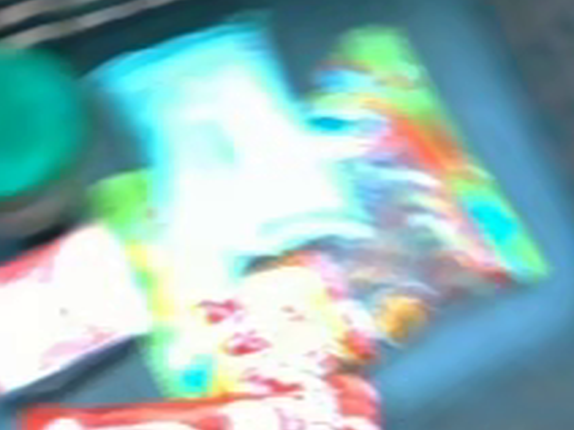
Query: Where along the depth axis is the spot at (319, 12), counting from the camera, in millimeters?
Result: 459 millimeters
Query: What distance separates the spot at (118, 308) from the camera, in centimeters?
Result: 38.2 centimeters
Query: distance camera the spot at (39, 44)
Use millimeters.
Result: 415 millimeters
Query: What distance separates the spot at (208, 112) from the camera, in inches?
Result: 16.9 inches
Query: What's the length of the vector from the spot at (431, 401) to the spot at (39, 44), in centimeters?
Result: 24.9 centimeters
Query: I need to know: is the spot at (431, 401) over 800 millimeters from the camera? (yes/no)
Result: No
